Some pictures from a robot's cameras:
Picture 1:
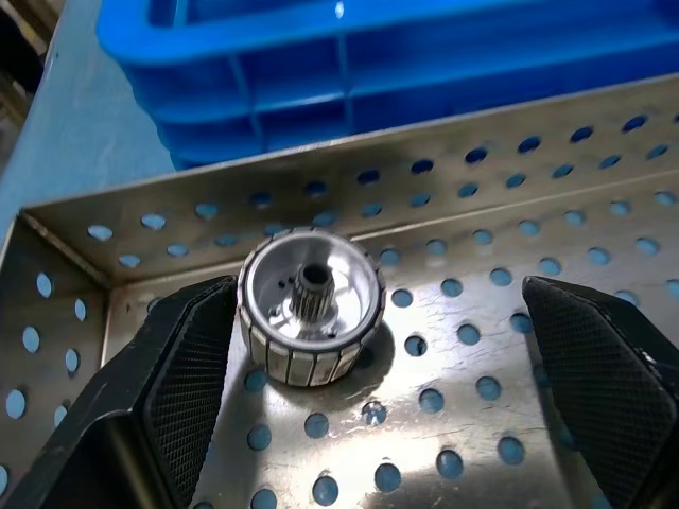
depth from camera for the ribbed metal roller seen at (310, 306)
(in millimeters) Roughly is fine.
about 86mm
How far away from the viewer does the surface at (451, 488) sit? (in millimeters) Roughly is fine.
about 92mm
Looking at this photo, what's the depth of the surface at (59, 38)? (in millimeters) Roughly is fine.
about 226mm
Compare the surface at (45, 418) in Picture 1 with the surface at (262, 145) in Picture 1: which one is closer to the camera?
the surface at (45, 418) in Picture 1
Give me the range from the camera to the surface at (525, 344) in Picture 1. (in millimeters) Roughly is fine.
about 108mm
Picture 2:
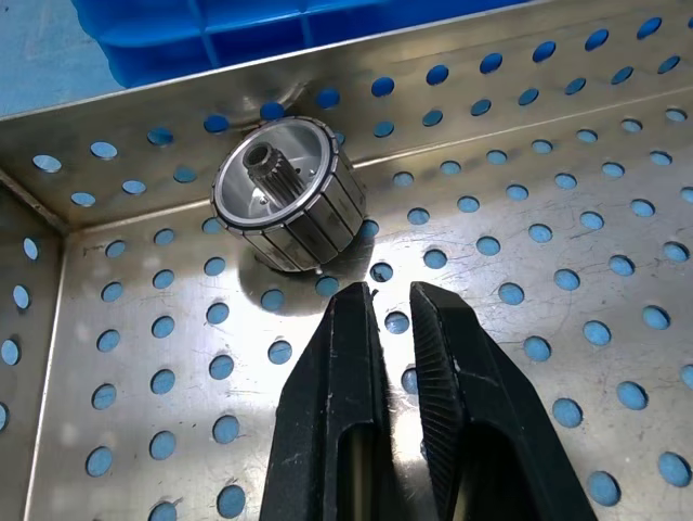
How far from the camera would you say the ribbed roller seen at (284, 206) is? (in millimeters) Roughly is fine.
about 99mm
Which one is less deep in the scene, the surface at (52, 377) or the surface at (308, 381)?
the surface at (308, 381)
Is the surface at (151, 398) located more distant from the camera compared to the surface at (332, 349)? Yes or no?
yes
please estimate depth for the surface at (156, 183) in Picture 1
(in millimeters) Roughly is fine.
about 98mm
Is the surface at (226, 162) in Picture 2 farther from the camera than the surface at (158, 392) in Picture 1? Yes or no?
yes
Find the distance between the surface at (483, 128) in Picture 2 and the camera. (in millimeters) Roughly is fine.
about 129mm
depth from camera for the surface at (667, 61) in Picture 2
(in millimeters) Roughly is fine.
about 122mm
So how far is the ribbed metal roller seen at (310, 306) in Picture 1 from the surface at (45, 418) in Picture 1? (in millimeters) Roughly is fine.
about 65mm
